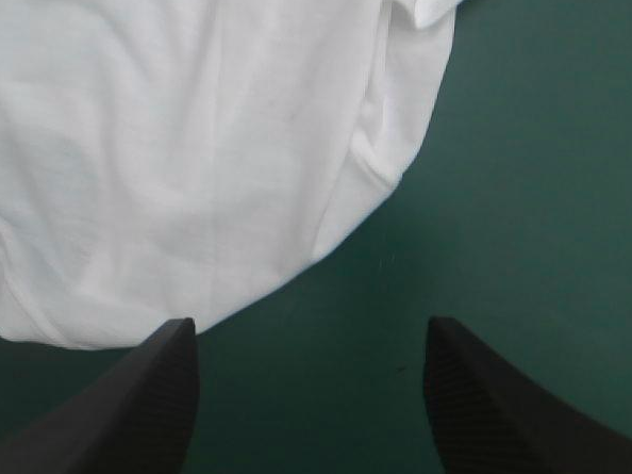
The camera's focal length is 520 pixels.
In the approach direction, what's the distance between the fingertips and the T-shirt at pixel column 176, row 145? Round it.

Looks like 16cm.

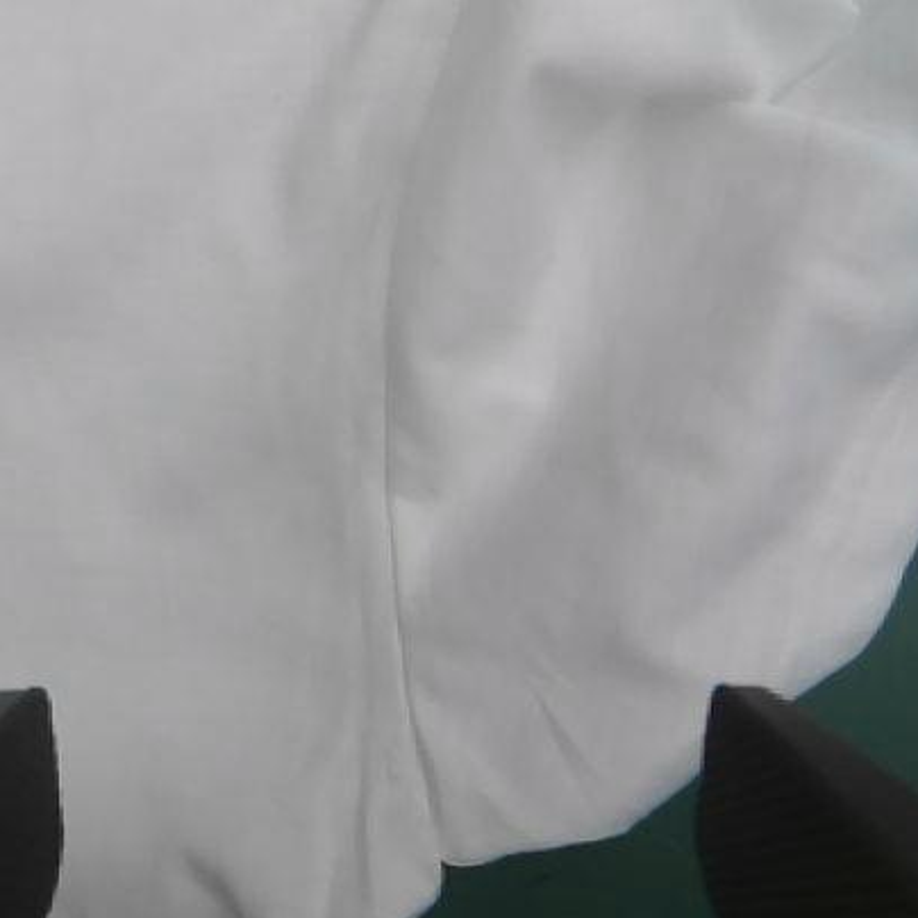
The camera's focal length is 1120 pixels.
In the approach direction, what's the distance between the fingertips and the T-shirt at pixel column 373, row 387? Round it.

Looks like 10cm.

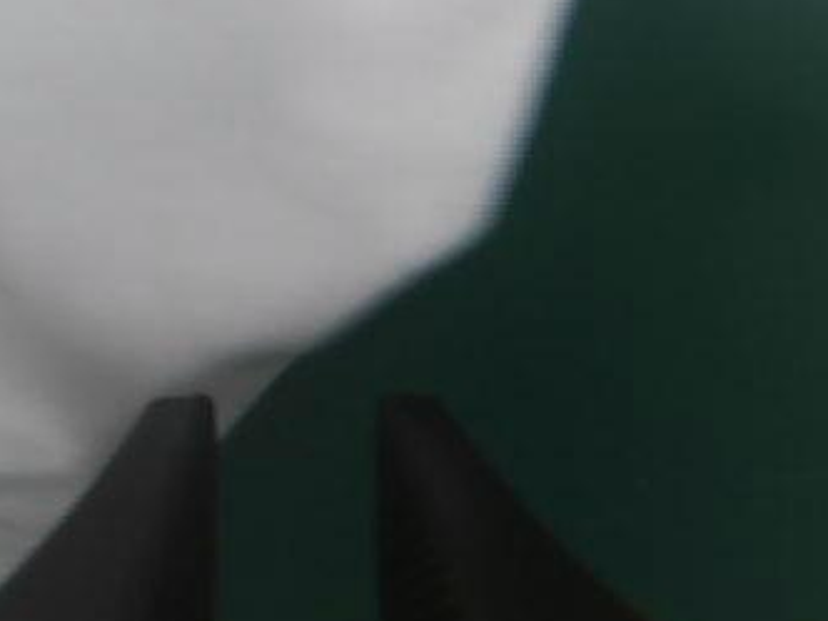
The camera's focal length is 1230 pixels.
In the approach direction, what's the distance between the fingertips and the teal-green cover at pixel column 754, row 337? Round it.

Looks like 3cm.

